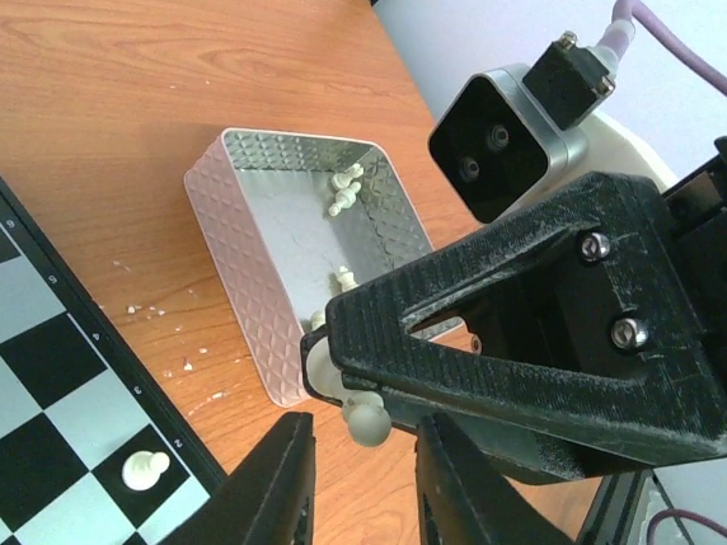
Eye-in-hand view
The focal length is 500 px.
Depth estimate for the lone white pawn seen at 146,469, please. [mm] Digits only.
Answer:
211
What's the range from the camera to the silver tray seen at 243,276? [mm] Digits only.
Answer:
298
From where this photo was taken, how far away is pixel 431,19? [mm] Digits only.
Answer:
720
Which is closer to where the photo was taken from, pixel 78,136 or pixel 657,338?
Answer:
pixel 657,338
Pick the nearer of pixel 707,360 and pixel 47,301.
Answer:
pixel 707,360
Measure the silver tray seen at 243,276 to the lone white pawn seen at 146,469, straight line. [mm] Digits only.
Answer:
121
